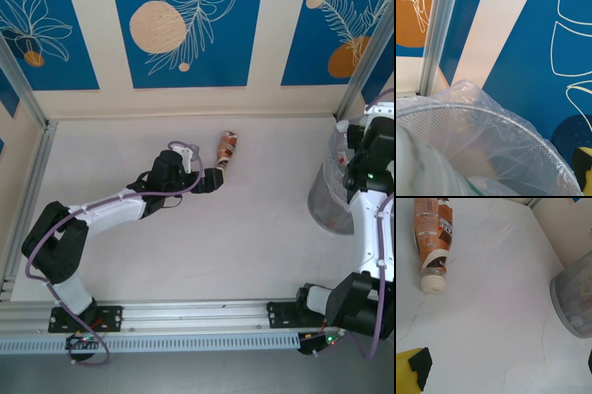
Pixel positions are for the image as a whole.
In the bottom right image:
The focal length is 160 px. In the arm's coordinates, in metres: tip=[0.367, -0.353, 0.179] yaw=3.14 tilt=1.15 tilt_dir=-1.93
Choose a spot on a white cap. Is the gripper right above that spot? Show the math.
White cap: at (433, 282)
Where the gripper would land: (431, 379)
Error right in the picture: about -0.034 m
Error up in the picture: about 0.116 m
Picture right, in the arm's axes = (cos(yaw), sin(yaw)) = (cos(3.14), sin(3.14)) = (-1.000, 0.002)
Picture up, in the arm's axes = (-sin(yaw), cos(yaw)) = (-0.002, -1.000)
Move = error right * picture right + error up * picture up = -0.034 * (-1.000, 0.002) + 0.116 * (-0.002, -1.000) = (0.034, -0.116) m
New position = tip + move = (0.367, -0.353) + (0.034, -0.116) = (0.401, -0.469) m
Distance to move = sqrt(0.034^2 + (-0.116)^2) = 0.121 m
Lined up (within 0.02 m)? 0.121 >= 0.02, so no
